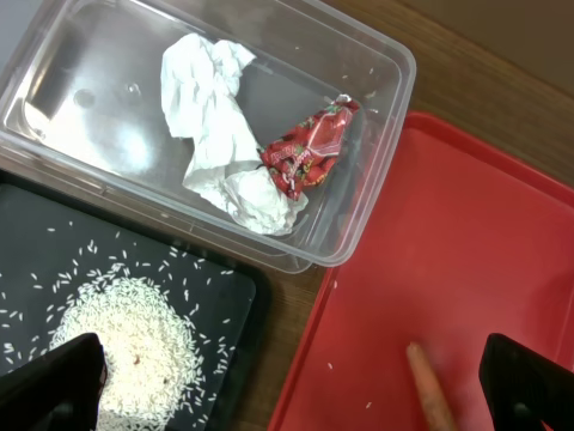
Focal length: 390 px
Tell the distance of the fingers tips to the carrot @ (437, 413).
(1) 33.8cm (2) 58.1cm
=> 1
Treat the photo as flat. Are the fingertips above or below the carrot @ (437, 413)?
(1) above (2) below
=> 1
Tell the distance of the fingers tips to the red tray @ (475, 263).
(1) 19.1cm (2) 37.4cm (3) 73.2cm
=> 2
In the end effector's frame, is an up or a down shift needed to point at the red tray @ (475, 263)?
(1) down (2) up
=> 1
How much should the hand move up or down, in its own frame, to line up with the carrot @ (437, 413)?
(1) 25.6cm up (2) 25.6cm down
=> 2
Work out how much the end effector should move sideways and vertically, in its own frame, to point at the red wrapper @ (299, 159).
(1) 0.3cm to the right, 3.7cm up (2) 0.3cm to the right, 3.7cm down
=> 2
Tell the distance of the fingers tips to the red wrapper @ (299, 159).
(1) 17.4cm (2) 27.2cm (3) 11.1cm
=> 2
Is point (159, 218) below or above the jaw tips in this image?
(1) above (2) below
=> 1
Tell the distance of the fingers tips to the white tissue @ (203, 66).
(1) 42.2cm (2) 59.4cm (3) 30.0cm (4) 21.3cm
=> 3
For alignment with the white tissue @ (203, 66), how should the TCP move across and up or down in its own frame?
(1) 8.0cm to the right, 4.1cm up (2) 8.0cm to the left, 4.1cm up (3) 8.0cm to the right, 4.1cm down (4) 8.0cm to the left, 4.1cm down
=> 2
